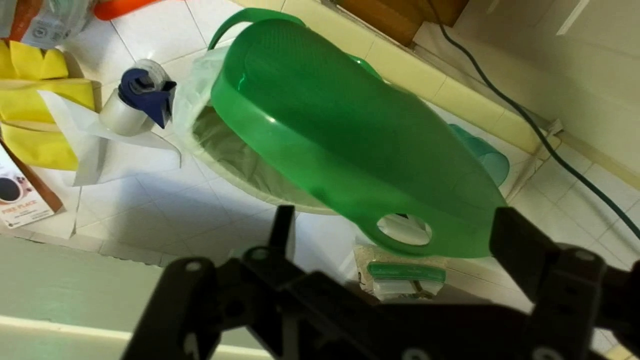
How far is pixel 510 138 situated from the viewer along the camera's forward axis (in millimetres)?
732

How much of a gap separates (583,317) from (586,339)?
0.011 metres

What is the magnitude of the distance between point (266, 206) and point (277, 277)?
63.1 cm

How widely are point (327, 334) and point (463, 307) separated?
0.038 metres

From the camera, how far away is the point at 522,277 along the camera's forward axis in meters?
0.135

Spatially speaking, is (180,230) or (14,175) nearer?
(14,175)

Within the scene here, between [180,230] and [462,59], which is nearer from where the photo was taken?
[180,230]

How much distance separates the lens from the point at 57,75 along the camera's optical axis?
509mm

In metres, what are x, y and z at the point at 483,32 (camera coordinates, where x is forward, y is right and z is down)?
(1.273, 0.556, -0.516)

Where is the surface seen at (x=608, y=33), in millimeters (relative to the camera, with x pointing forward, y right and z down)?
(853, 663, -344)

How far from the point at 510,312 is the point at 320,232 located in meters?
0.532

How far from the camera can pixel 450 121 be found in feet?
2.267

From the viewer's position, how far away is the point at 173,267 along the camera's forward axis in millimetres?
107

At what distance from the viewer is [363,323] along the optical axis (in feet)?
0.258

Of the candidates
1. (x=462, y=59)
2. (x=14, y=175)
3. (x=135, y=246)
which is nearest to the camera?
(x=14, y=175)

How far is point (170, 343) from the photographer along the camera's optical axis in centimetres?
8.0

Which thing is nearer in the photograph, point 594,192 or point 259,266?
point 259,266

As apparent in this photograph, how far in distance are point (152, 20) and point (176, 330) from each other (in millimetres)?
555

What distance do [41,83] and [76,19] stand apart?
0.382 ft

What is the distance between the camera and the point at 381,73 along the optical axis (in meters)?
0.622

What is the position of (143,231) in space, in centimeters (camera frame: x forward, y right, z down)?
(71.6, -35.0, 9.8)

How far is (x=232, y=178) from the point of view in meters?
0.446

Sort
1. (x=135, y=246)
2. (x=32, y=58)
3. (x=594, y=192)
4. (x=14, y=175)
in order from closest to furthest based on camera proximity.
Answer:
(x=32, y=58), (x=14, y=175), (x=594, y=192), (x=135, y=246)
